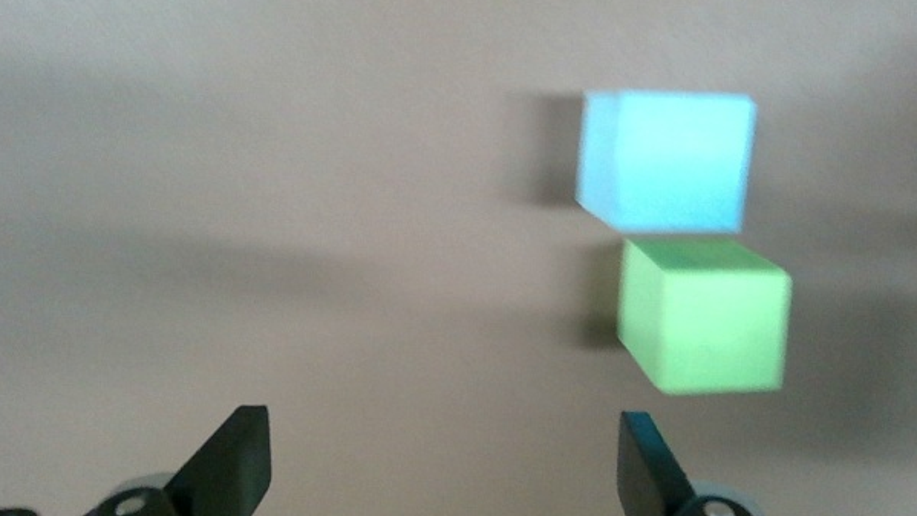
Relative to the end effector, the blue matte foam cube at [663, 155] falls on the right.
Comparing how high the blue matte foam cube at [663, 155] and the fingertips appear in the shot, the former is higher.
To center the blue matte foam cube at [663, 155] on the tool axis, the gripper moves 3.5 inches to the right and 3.2 inches up.
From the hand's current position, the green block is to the right.
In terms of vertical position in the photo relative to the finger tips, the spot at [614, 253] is further up.
